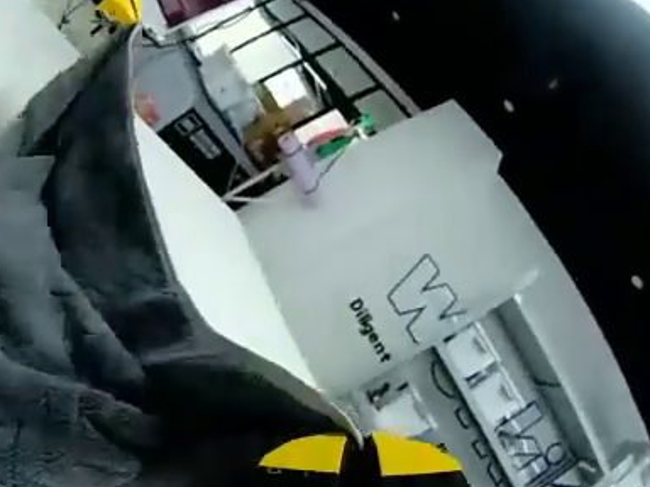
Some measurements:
[request] Can you tell how far the spot at (322,92) is from the camera? Round it. Spell it out.
[reply] Fourteen feet
[request] If you stretched a string from the spot at (264,0) straight to the spot at (308,183), how long would it be? Round it. Spell it out.
[reply] Sixteen feet
[request] farther from camera: the spot at (495,283) or the spot at (222,80)?
[reply] The spot at (495,283)
